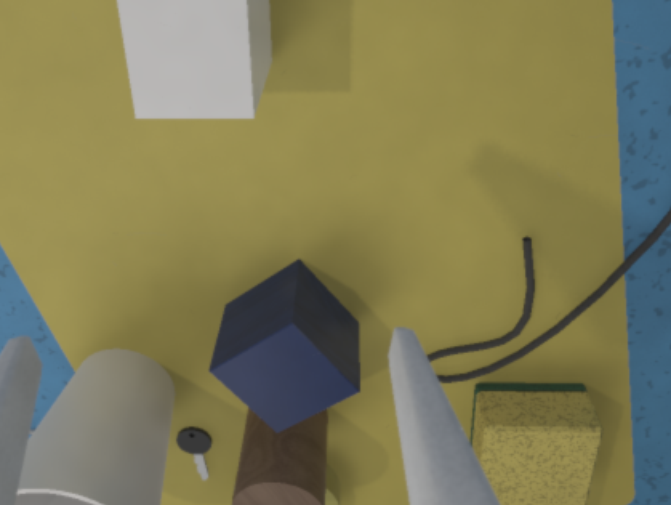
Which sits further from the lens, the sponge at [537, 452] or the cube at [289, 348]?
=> sponge
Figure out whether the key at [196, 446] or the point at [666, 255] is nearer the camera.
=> point at [666, 255]
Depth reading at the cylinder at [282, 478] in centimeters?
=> 36
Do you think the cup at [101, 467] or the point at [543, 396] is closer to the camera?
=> cup at [101, 467]
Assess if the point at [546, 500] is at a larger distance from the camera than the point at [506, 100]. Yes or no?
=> Yes.
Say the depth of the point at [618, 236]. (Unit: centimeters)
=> 35
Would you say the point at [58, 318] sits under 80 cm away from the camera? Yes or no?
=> Yes.
